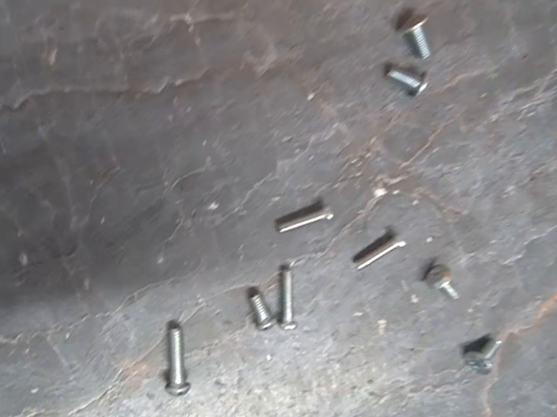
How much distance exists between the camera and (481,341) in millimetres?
225

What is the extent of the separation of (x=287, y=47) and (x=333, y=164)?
4.7cm

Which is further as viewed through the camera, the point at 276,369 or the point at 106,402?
the point at 276,369

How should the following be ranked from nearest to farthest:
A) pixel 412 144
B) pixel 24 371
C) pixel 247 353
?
pixel 24 371 → pixel 247 353 → pixel 412 144

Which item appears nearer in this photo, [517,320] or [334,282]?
[334,282]

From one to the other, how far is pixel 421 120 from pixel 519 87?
0.173 feet

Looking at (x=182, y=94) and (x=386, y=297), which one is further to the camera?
(x=386, y=297)

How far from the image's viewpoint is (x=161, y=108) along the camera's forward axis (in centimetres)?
17.9

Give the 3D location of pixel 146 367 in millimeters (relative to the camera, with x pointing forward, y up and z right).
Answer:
(178, -57, -50)

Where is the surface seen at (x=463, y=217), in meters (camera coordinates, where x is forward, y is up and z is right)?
(0.221, -0.004, 0.082)

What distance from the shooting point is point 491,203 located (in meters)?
0.23

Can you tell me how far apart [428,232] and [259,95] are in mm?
93

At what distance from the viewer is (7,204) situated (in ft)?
0.53

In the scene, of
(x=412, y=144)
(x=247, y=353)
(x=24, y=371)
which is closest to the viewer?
(x=24, y=371)

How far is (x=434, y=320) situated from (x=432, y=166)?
0.06 meters

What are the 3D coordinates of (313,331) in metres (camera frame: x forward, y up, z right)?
(0.199, -0.048, 0.014)

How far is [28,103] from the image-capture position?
164 millimetres

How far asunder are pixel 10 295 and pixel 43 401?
0.126 feet

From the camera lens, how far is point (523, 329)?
9.15 inches

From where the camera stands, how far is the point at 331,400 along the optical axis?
20.2 centimetres

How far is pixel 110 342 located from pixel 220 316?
0.04 meters

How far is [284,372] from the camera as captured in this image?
195 mm

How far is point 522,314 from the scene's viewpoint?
0.762 feet
